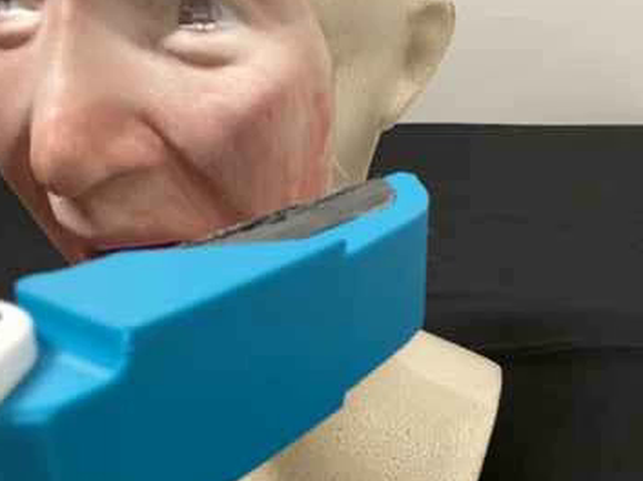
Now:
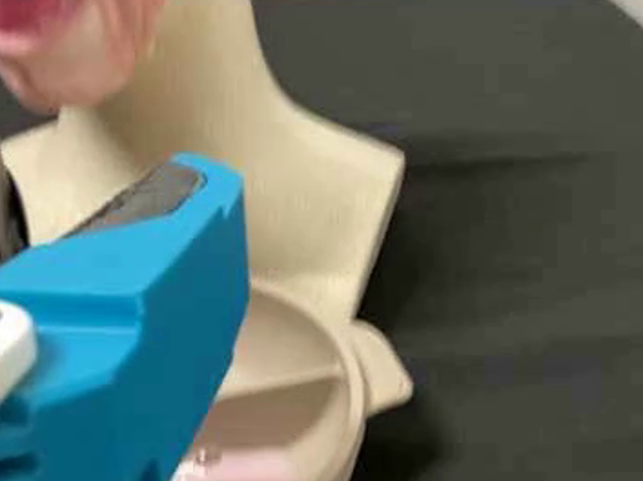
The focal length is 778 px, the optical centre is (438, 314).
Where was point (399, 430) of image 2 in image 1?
out of view
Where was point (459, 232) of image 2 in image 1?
[553, 438]
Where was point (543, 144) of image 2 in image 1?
[633, 327]
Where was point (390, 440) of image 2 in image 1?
out of view
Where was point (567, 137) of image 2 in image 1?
out of view
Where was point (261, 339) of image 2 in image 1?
out of view
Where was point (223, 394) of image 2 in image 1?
out of view
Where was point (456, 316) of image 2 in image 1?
out of view
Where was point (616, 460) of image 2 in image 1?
out of view
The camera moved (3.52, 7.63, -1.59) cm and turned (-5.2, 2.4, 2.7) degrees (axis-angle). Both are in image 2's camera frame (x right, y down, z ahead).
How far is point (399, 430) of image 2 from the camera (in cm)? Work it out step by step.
Match in image 1: out of view, so can't triangulate
Depth ≈ 33.0 cm
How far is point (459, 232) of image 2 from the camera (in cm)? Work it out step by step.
Match in image 1: (553, 438)
Lens distortion: small
With the camera's turn undone = (553, 438) rotated by (5.2, -2.4, -2.7) degrees = (523, 361)
Parallax in y = 361 - 232 = 129 px
Pixels from centre = 361 - 314 = 47 px
Depth = (focal length * move down - pixels from centre * move ahead) / parallax = (778 * 7.63 - 47 * (-1.59)) / 129 = (5936.14 - (-74.73)) / 129 = 6010.87 / 129 = 46.6 cm
